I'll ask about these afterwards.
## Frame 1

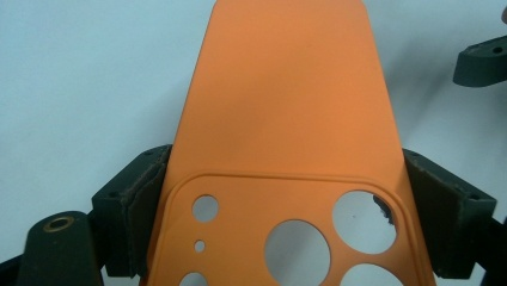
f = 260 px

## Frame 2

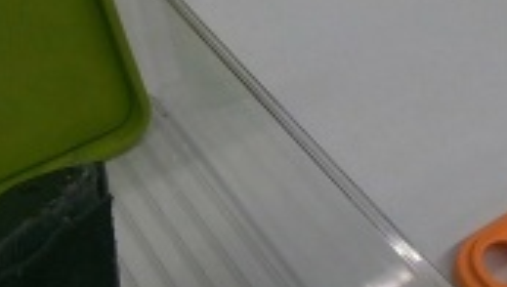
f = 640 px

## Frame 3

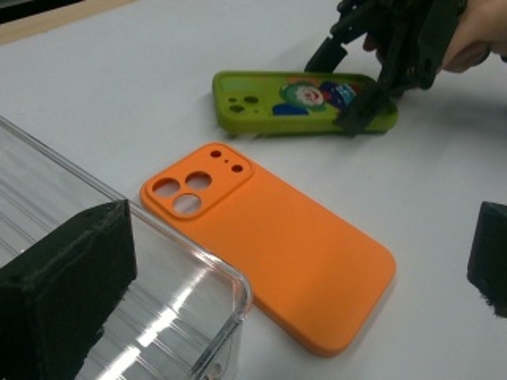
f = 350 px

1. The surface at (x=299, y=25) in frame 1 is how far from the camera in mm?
103 mm.
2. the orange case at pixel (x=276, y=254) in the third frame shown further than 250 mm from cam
No.
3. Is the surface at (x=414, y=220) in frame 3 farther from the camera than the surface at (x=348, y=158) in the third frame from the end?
Yes.
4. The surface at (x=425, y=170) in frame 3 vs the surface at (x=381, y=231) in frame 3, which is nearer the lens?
The surface at (x=381, y=231) in frame 3.
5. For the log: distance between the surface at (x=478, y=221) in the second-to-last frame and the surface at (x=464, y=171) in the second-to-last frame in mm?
24 mm.
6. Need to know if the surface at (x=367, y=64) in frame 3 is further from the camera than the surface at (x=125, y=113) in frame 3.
Yes.
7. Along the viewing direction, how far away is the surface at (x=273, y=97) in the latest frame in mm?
282 mm.
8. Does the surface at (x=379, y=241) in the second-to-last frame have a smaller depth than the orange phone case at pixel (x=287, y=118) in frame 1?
No.
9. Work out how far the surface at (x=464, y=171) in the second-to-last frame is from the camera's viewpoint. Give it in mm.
244 mm.
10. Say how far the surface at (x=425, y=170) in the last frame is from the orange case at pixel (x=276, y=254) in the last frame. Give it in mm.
155 mm.
